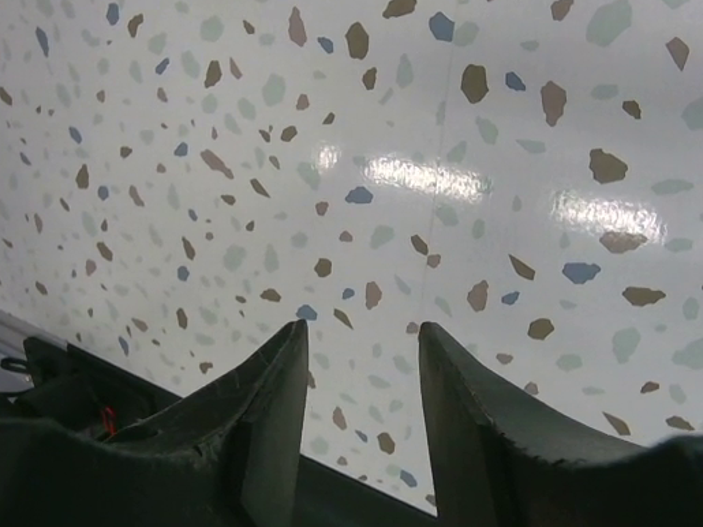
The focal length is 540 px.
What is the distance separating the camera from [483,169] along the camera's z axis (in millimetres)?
287

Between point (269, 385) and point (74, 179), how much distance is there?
1.472ft

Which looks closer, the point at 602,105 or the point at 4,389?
the point at 602,105

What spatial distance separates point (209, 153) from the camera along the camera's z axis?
38.1 centimetres

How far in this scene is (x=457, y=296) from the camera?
32.3cm

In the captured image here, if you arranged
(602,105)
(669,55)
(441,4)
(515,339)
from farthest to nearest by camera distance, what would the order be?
(515,339), (441,4), (602,105), (669,55)

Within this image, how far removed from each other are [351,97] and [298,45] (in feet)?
0.15

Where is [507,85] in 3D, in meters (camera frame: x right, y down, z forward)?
(0.078, -0.089, 0.266)

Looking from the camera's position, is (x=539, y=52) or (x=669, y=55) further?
(x=539, y=52)

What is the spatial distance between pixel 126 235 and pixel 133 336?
0.349ft

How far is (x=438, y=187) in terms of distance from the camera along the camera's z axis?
30.4 cm

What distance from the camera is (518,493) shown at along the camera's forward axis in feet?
0.17

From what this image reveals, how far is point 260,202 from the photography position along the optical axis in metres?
0.38

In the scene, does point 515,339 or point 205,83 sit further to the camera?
point 205,83

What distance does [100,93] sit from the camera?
416 mm

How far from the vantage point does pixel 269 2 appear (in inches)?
12.43

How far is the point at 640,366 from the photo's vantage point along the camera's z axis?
281 millimetres

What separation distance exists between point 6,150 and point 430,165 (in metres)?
0.42

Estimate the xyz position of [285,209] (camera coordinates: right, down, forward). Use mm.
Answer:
(-44, -36, 365)

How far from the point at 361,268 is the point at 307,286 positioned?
0.158 ft

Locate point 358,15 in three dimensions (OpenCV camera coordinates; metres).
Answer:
(0.004, -0.135, 0.292)

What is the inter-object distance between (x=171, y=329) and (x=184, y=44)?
9.49 inches

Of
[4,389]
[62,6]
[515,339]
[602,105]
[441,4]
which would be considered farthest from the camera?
[4,389]
